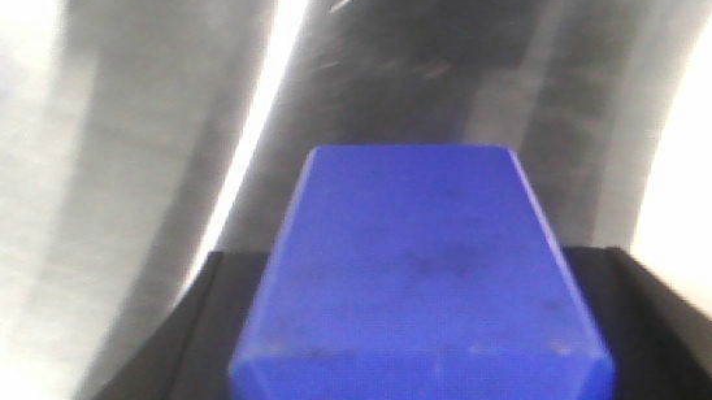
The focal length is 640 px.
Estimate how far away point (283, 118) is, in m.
0.24
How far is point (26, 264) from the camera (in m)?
0.23
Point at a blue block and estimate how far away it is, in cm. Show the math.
Location: (420, 321)
Opposite edges: (255, 298), (581, 298)
Span in the image = 581 - 255 = 326 px
Actual span ~ 3.8 cm
Depth = focal length * actual span / span in the image = 640 * 3.8 / 326 = 7.5 cm
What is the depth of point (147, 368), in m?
0.08
